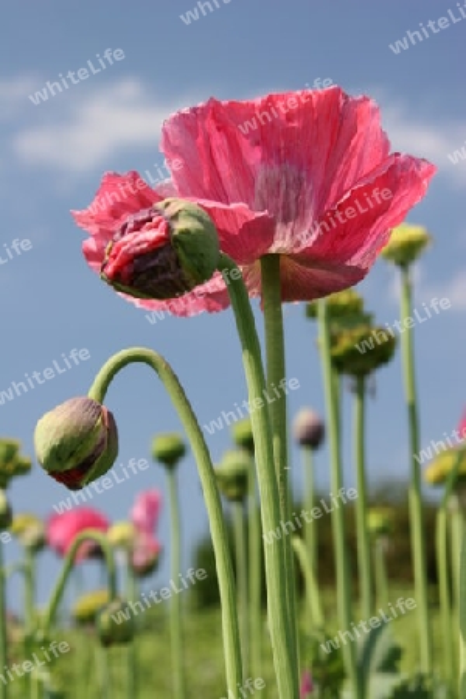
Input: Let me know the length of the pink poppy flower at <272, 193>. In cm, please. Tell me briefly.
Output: Estimated 10.8 centimeters.
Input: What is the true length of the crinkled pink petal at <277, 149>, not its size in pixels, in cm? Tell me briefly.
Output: 6.6 centimeters, roughly.
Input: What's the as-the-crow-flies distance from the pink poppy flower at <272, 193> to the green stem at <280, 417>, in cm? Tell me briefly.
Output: 7.1 centimeters or so.
